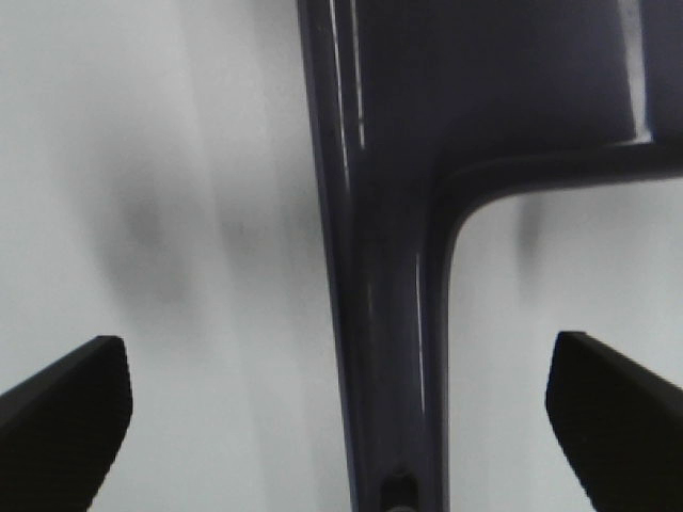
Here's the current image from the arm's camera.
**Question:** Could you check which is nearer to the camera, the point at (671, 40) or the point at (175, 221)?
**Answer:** The point at (671, 40)

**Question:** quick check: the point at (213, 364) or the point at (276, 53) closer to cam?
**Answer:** The point at (276, 53)

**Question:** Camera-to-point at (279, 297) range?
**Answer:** About 15.6 cm

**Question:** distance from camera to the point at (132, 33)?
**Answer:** About 13.0 cm

